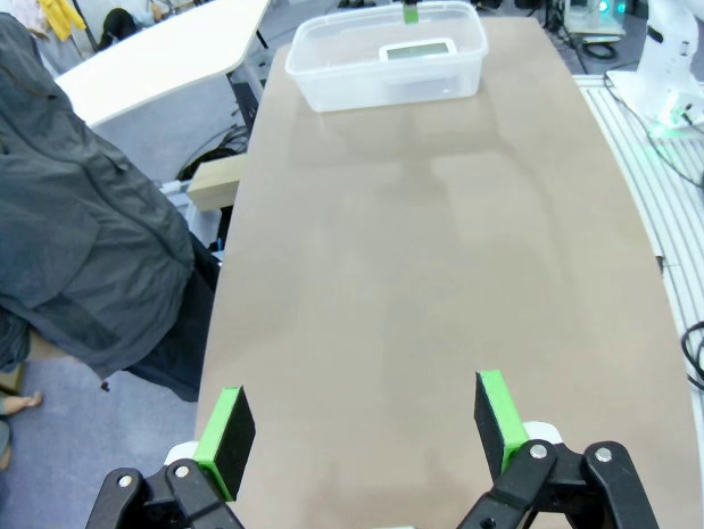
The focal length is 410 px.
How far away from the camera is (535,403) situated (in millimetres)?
395

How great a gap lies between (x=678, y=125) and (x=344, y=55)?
2.433 feet

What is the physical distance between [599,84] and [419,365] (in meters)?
0.83

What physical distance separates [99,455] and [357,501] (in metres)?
1.64

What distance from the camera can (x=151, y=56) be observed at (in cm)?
107.5

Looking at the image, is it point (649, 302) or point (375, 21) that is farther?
point (375, 21)

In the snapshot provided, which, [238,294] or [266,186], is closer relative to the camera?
[238,294]

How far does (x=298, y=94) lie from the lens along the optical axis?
2.451 ft

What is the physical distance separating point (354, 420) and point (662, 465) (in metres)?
0.36

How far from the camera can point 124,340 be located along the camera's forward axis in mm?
575

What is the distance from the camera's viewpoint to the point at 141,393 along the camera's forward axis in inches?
61.22

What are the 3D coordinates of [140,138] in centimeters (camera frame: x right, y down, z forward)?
(-149.2, -89.6, 256.6)

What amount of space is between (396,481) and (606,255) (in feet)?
1.22

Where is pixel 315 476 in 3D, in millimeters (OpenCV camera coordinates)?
(-40, 229, 407)

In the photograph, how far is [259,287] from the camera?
54.5 cm

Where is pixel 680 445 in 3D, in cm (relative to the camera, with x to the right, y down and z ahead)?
(36.6, 19.9, 32.2)

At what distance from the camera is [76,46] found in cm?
281.4

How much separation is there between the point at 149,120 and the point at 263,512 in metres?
2.97

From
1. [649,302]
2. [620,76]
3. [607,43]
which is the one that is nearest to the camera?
[649,302]

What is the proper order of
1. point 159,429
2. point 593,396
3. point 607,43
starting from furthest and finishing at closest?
point 607,43
point 159,429
point 593,396

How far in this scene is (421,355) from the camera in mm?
452

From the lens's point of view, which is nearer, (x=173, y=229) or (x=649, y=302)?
(x=649, y=302)

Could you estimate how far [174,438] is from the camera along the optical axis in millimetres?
1418
